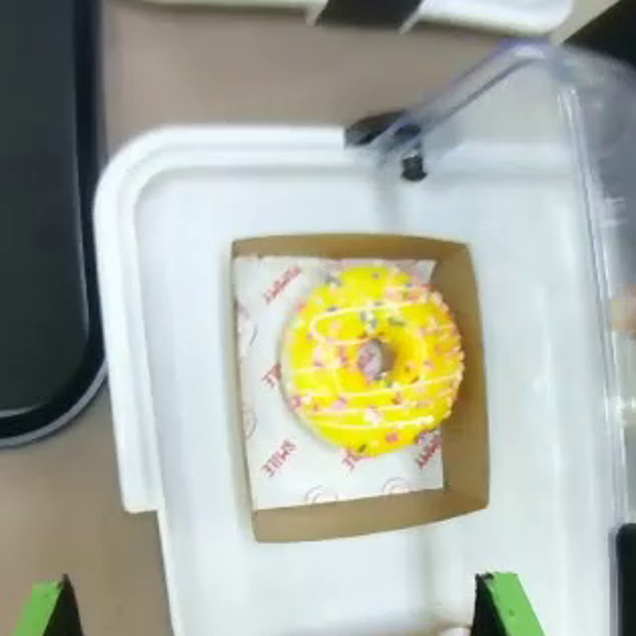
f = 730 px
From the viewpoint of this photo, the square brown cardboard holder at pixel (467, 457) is 15.0 in away.
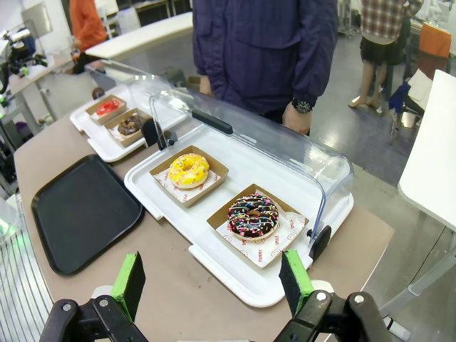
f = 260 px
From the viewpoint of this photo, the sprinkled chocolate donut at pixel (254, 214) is 18.2 in away.
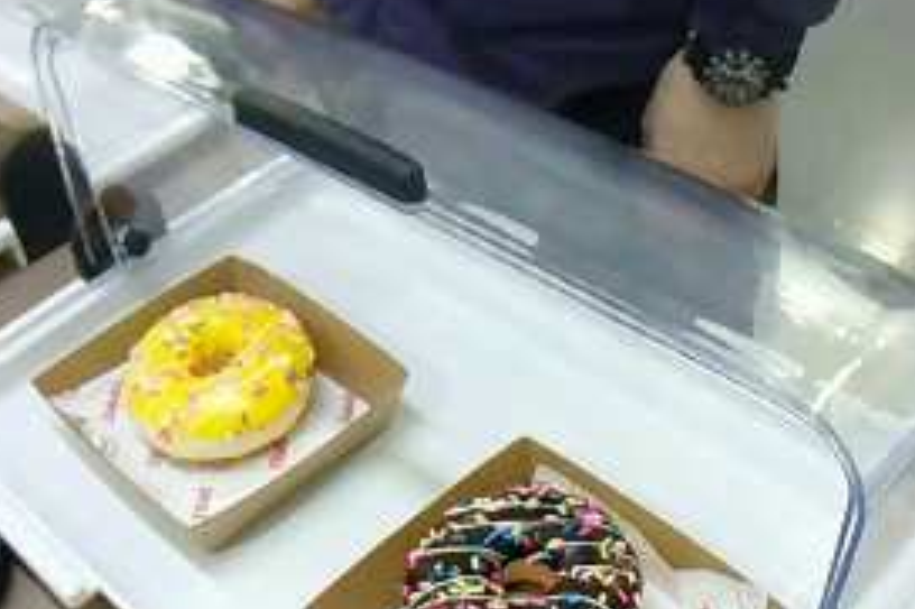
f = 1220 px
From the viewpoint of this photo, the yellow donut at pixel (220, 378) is 22.2 in away.
